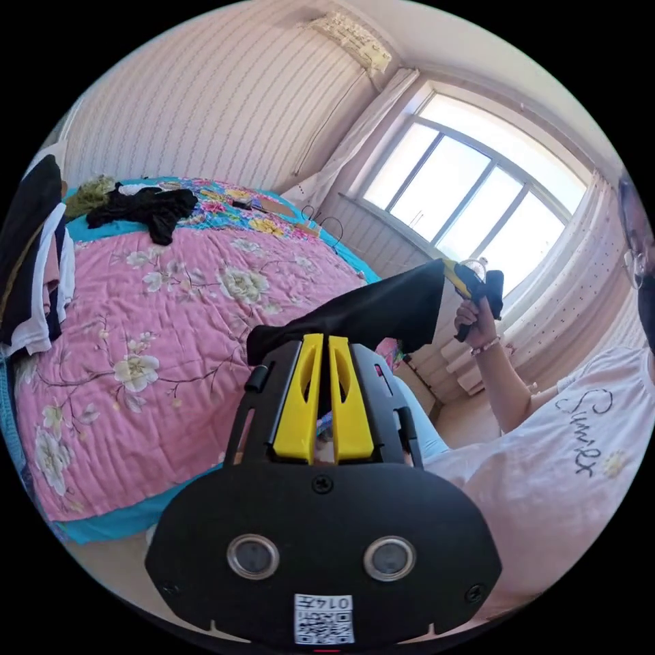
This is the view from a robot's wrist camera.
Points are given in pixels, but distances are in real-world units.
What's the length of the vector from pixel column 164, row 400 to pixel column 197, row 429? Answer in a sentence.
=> They're about 0.080 metres apart.
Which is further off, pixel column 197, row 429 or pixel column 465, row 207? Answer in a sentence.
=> The farther one is pixel column 465, row 207.
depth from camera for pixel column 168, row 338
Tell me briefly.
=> Maybe 0.330 metres.
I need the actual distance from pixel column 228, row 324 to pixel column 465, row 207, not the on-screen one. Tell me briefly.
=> 2.029 metres or so.
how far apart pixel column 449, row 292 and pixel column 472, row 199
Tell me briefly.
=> Straight line: 0.933 metres.
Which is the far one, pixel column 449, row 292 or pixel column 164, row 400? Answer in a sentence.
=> The more distant is pixel column 449, row 292.
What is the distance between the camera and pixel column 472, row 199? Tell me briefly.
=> About 1.188 metres.
